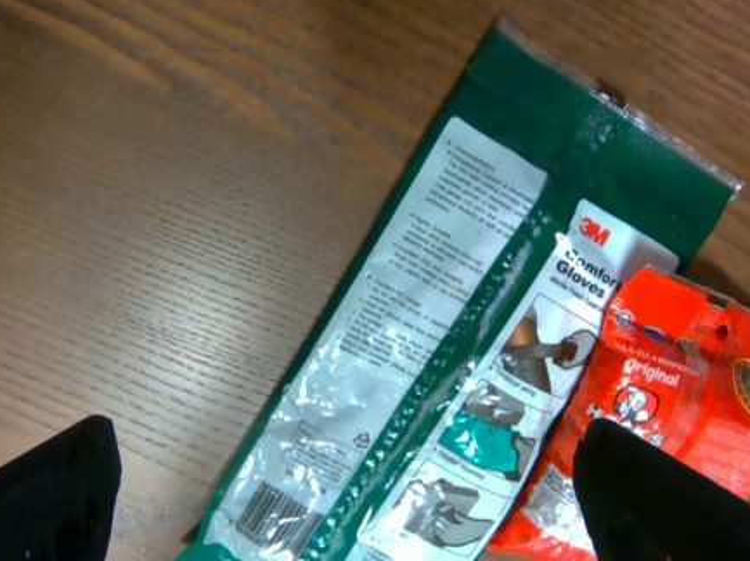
How far does the red snack bag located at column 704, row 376 sit from the gripper fingertips? Measure in millimetres.
225 mm
From the wrist camera, does the barcode located at column 276, row 523 show up left or right of the gripper?
Left
Vertical misalignment, gripper frame, to the barcode located at column 276, row 523: how much and which way? Measure in millimetres.
Down by 173 mm
Suppose you drive the end effector forward by 80 mm. Would you still come up short of the barcode located at column 276, row 523? True or false?
True
lateral offset of the packet located at column 549, row 198 from the gripper fingers? Measure in millimetres.
Right by 92 mm
fingertips to the packet located at column 549, row 198, forward component along the approach axis only? Measure in millimetres.
165 mm
